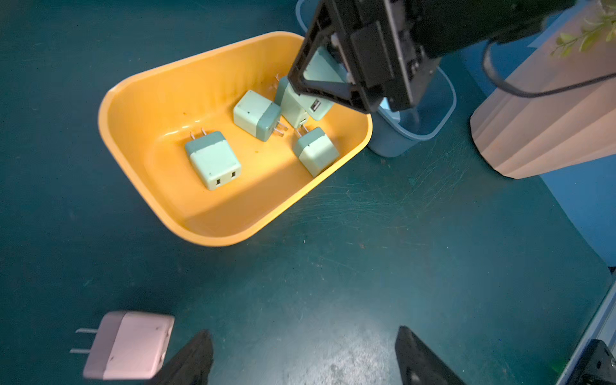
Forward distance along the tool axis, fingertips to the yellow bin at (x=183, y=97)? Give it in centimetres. About 16.9 centimetres along the axis.
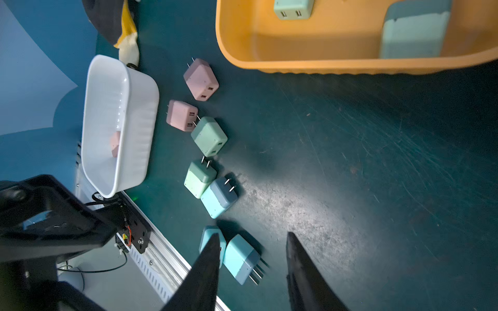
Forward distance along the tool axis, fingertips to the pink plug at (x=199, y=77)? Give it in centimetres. About 21.6 centimetres along the axis.
